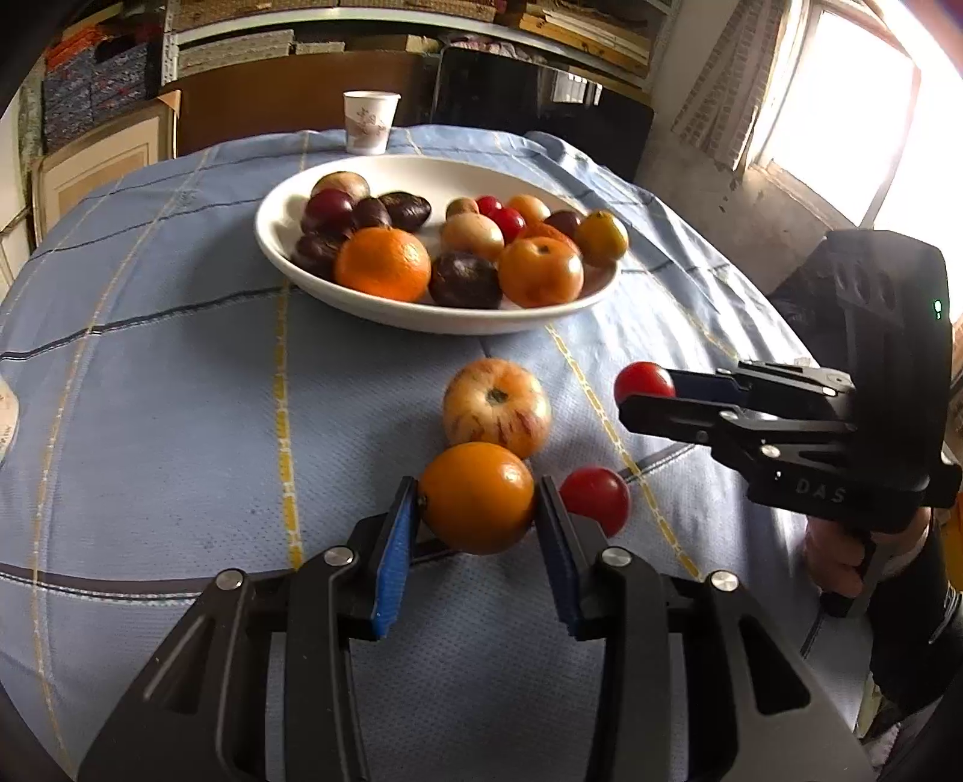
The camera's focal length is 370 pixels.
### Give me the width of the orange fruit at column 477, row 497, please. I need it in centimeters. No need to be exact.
3cm

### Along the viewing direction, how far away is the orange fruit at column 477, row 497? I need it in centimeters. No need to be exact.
10cm

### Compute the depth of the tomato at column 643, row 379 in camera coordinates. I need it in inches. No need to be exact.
6in

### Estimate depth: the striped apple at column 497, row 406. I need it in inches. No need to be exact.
6in

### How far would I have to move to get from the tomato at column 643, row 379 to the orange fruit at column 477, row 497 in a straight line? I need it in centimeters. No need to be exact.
10cm

